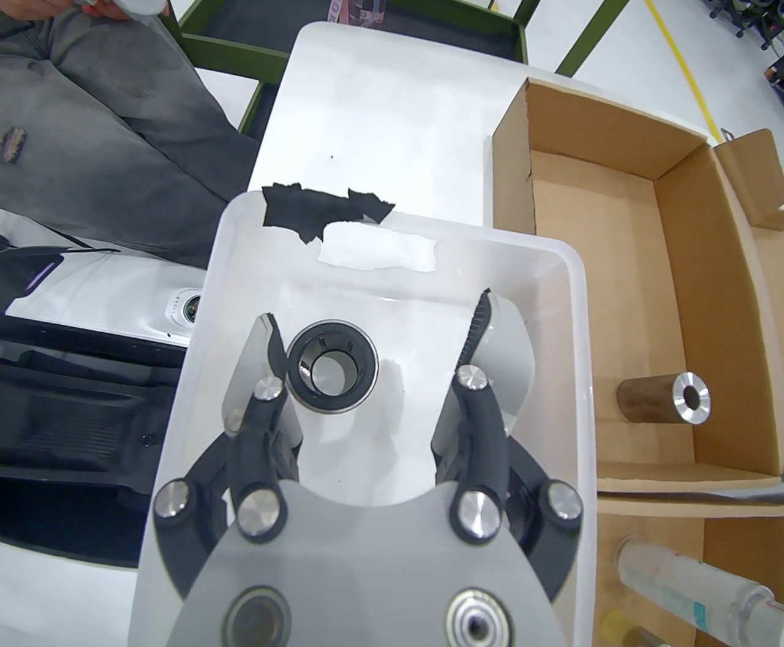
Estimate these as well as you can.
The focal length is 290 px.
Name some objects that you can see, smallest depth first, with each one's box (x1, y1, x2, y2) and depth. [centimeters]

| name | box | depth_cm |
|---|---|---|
| black metal ring | [288, 320, 379, 413] | 16.9 |
| metal cylinder | [616, 372, 711, 425] | 20.3 |
| white plastic bin | [129, 192, 597, 647] | 21.5 |

